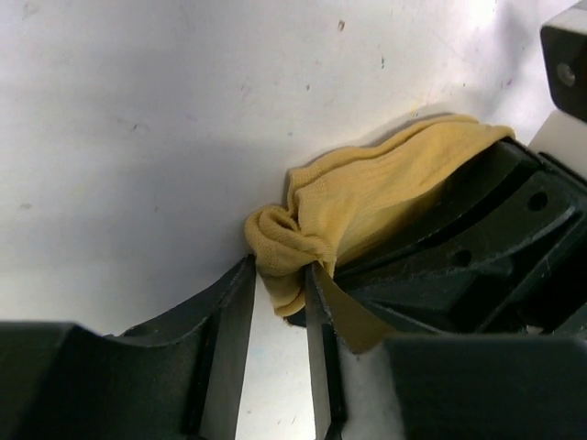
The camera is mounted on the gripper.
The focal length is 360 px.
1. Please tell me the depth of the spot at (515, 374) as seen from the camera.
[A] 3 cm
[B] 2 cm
A
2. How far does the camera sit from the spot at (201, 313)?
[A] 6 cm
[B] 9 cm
B
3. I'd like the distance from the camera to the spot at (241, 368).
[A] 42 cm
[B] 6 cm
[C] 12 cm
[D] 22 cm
C
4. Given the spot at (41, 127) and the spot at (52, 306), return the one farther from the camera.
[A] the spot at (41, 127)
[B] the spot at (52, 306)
B
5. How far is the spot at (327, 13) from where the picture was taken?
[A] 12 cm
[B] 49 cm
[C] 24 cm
A
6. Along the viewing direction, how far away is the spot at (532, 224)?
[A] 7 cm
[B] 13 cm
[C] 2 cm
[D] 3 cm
B
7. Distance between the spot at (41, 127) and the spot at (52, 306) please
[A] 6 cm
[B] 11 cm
A
